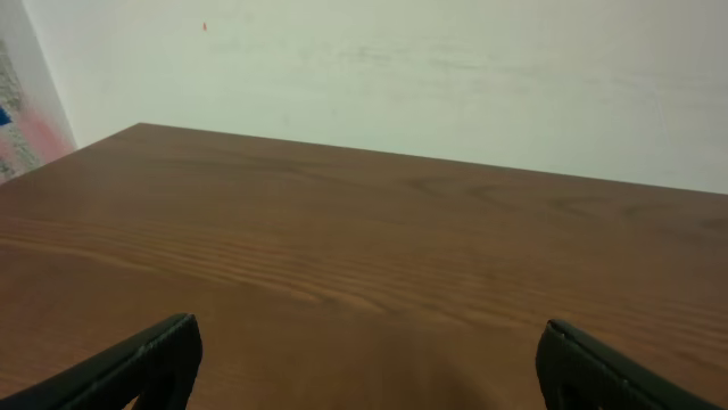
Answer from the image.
- When you look at this picture and think about how far things are from the camera, which would you say is nearer, pixel (85, 116) or pixel (468, 170)? Answer in JSON.
- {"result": "pixel (468, 170)"}
- Please tell me whether pixel (50, 219) or pixel (651, 369) is farther from the camera. Answer in JSON.
- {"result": "pixel (50, 219)"}
- farther from camera: pixel (601, 242) or pixel (243, 162)? Answer in JSON.
- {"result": "pixel (243, 162)"}
- Guess how far pixel (188, 180) is from the lens. (Unit: cm) Answer in JSON.
- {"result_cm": 52.5}
